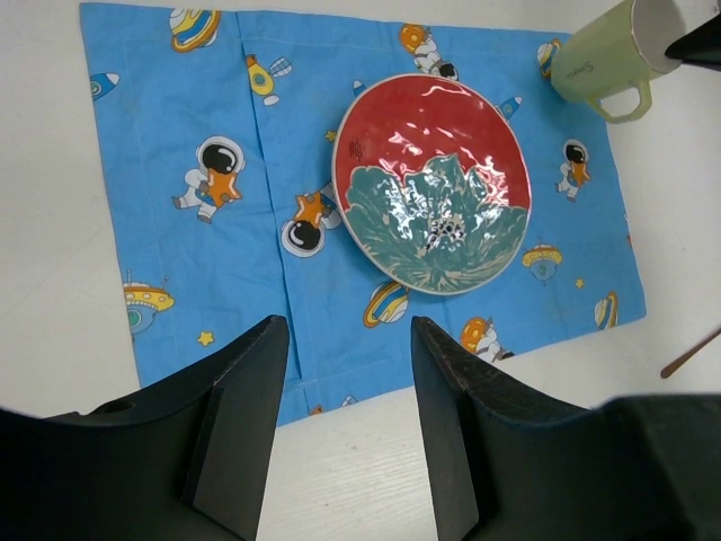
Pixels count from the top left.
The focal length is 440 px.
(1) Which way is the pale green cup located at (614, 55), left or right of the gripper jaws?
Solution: It's right for the pale green cup located at (614, 55).
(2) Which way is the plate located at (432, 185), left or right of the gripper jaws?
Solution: It's right for the plate located at (432, 185).
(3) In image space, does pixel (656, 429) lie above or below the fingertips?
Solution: Pixel (656, 429) appears below the fingertips in the picture.
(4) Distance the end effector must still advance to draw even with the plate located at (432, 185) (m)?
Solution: Approximately 0.261 metres.
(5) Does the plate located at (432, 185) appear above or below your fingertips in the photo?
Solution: In the photo, the plate located at (432, 185) is above the fingertips.
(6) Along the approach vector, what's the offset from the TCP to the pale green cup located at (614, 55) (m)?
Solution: 0.357 metres forward.
